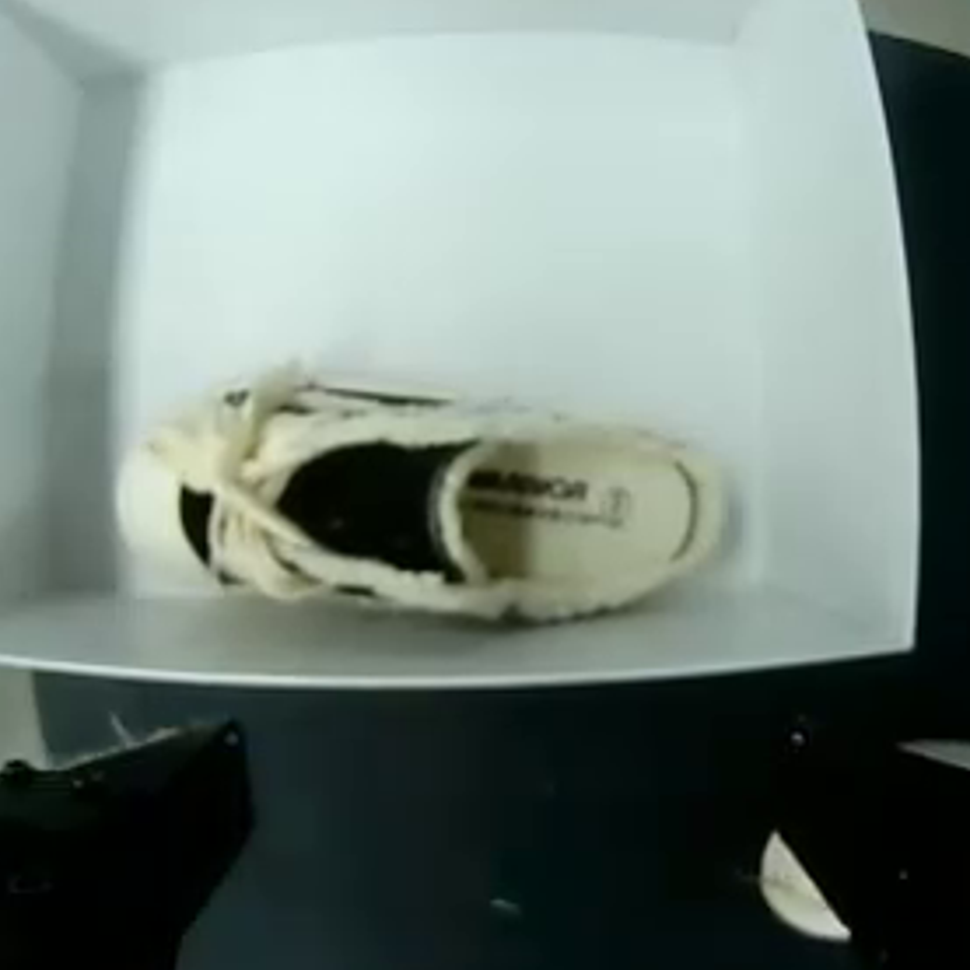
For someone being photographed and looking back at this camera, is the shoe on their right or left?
right
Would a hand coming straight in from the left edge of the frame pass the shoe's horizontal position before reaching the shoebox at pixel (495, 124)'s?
yes
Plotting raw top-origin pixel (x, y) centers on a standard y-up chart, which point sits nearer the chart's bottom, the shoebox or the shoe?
the shoebox
